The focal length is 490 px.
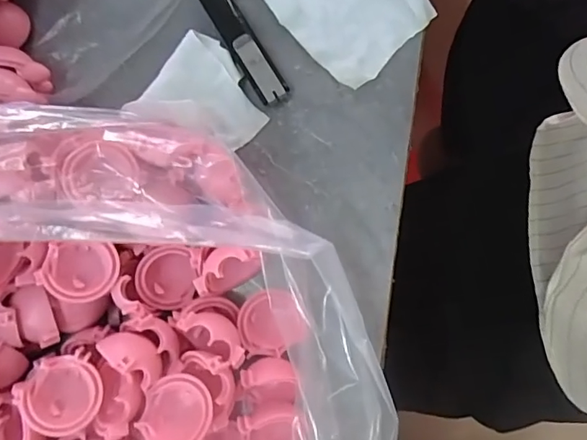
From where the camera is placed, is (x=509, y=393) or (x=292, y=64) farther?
(x=509, y=393)

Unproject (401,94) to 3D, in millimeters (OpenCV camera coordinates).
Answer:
(54, -63, 238)

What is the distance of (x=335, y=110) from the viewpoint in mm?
240

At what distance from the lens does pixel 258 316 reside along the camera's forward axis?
0.229m

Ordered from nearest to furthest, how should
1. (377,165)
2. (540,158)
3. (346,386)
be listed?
(346,386)
(377,165)
(540,158)

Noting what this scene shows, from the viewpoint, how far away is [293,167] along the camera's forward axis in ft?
0.792

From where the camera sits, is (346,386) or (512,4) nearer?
(346,386)

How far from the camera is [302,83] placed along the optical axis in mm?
240

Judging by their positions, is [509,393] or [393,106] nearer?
[393,106]

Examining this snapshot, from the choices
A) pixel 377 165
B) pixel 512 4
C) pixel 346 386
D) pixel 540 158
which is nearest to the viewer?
pixel 346 386

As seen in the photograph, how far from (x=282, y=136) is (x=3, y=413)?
6.66 inches

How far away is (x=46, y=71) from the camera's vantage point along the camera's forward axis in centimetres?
24.0

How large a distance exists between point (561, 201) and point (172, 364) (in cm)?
30.7

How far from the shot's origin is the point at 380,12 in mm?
237

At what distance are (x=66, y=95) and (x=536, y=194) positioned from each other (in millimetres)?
339

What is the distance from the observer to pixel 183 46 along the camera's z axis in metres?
0.238

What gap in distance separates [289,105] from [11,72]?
130 mm

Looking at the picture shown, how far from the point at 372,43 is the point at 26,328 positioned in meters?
0.201

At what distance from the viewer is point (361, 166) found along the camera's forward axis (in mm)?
239

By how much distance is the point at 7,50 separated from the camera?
0.764 feet

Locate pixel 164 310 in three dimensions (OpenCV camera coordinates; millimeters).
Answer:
(-58, 40, 229)

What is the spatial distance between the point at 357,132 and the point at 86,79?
0.462 ft

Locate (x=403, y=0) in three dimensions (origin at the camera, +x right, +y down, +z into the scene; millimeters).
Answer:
(56, -111, 237)
